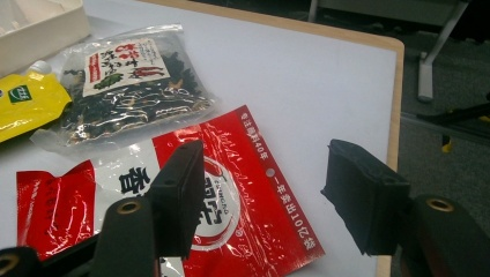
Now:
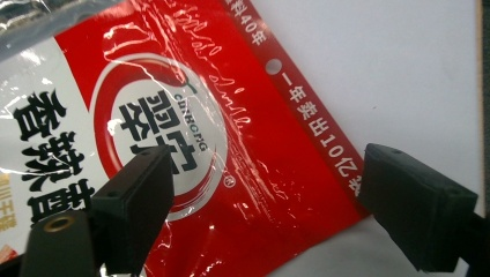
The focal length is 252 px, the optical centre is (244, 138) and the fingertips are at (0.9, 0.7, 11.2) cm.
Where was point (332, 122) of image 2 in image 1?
[298, 207]
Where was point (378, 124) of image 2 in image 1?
[325, 212]
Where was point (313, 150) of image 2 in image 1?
[286, 220]
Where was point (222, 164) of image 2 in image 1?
[235, 223]
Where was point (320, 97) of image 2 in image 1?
[293, 192]
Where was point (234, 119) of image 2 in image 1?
[245, 198]
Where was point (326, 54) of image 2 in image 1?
[300, 169]
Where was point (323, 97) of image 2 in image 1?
[295, 192]
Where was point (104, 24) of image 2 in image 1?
[180, 135]
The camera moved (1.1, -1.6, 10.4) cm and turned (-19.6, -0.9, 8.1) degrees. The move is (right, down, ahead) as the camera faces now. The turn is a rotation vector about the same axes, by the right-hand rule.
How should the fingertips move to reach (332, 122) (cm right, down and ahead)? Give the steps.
Same point in image 1: (298, 207)
Lens distortion: small
Corrected for the turn = (298, 207) rotated by (19.6, 0.9, -8.1) degrees = (304, 111)
Shift in x = 304 - 332 = -28 px
Pixels from centre = 304 - 244 = 60 px
Depth = (focal length * move right - pixels from centre * move ahead) / shift = (252 * 1.1 - 60 * 10.4) / (-28) = (277.2 - 624) / (-28) = -346.8 / (-28) = 12.4 cm
Right of the camera = (x - centre x) * depth / focal length = (332 - 244) * 12.4 / 252 = 4.3 cm
Down from the camera = (y - centre y) * depth / focal length = (122 - 138) * 12.4 / 252 = -0.8 cm
From the fingertips = (right, down, depth) - fingertips = (4.3, -0.8, 12.4) - (0.9, 0.7, 11.2) = (3.4, -1.5, 1.2) cm
Is that point where the fingertips would close? no
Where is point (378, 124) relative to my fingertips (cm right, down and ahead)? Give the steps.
Same point in image 1: (325, 212)
Lens distortion: small
Corrected for the turn = (325, 212) rotated by (19.6, 0.9, -8.1) degrees = (330, 112)
Shift in x = 330 - 378 = -48 px
Pixels from centre = 330 - 244 = 86 px
Depth = (focal length * move right - pixels from centre * move ahead) / shift = (252 * 1.1 - 86 * 10.4) / (-48) = (277.2 - 894.4) / (-48) = -617.2 / (-48) = 12.9 cm
Right of the camera = (x - centre x) * depth / focal length = (378 - 244) * 12.9 / 252 = 6.9 cm
Down from the camera = (y - centre y) * depth / focal length = (124 - 138) * 12.9 / 252 = -0.7 cm
From the fingertips = (right, down, depth) - fingertips = (6.9, -0.7, 12.9) - (0.9, 0.7, 11.2) = (6.0, -1.4, 1.7) cm
Is that point where the fingertips would close? no
